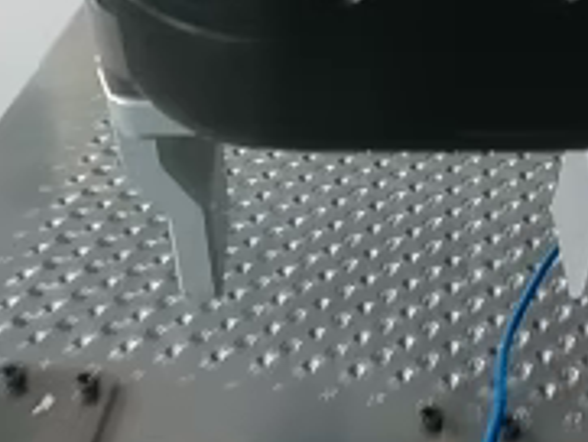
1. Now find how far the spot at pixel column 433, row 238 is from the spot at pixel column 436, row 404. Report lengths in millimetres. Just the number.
112
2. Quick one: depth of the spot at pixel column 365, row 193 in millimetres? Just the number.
524
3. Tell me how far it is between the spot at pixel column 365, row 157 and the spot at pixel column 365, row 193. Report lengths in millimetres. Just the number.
33
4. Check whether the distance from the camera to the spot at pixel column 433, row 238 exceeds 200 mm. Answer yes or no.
Yes
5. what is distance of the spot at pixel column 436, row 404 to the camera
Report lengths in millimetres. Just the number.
404
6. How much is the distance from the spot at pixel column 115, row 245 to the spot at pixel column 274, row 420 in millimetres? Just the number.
138
